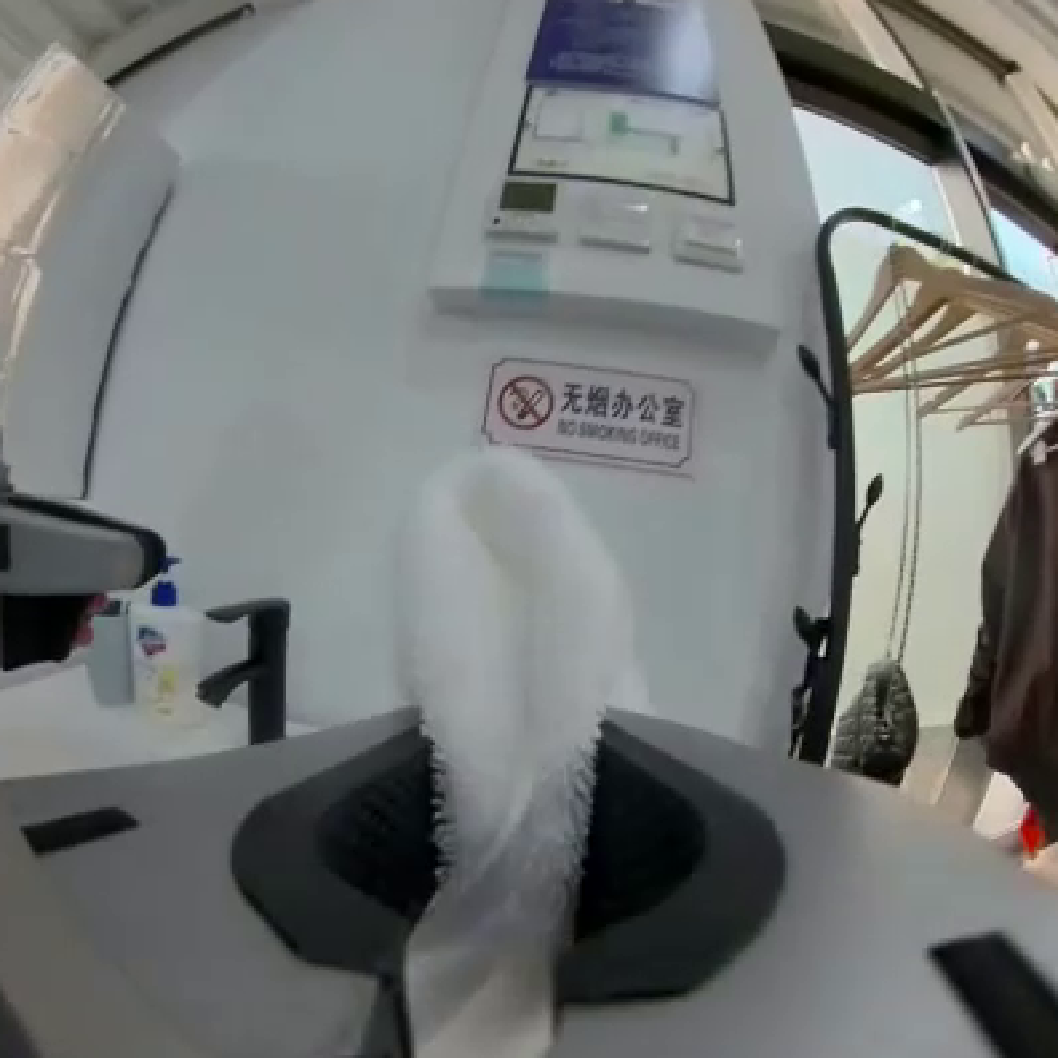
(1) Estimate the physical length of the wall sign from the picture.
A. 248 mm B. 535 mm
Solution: A
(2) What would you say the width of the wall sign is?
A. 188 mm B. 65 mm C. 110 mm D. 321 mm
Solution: C
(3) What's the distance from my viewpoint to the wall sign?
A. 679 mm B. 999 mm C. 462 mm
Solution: C
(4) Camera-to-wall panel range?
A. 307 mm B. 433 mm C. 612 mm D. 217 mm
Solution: B
